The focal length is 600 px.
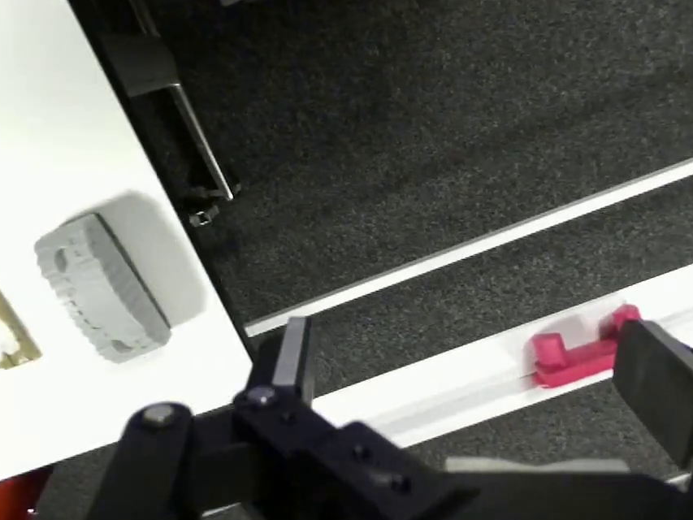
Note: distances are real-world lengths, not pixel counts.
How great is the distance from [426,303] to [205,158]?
0.610 m

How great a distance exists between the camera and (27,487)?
0.791 metres

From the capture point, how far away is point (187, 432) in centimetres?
10.5

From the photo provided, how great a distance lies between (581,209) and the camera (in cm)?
114.4

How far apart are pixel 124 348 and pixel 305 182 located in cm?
82.0

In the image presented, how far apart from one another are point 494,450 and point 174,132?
119.0 centimetres

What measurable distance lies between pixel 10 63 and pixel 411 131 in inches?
34.85

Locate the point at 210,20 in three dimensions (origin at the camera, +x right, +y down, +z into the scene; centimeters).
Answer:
(-26.5, -46.7, 117.4)

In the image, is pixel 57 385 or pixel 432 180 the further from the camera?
pixel 432 180

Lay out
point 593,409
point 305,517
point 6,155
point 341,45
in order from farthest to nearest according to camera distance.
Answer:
point 593,409 → point 341,45 → point 6,155 → point 305,517

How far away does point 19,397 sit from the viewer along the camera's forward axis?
0.592m

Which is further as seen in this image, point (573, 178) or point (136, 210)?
point (573, 178)

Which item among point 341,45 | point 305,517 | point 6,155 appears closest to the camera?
point 305,517

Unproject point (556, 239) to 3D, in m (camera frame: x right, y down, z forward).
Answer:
(0.498, -0.049, 1.384)

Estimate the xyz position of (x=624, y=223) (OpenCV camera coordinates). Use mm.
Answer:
(657, -85, 1379)

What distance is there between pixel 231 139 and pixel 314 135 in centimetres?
17.5

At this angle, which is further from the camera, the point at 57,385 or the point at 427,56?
the point at 427,56

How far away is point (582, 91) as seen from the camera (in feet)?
4.115

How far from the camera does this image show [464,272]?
55.26 inches

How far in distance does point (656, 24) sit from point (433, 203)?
584 mm

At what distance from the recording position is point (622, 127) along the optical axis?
1.288 meters

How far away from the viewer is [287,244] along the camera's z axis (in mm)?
1360

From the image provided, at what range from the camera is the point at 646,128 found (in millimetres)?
1293
